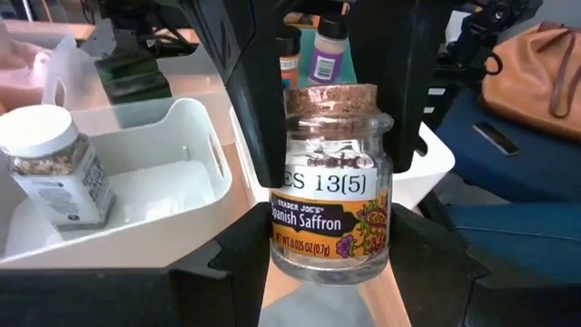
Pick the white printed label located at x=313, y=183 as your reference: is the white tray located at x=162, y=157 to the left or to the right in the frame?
left
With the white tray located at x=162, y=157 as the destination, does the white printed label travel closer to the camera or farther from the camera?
farther
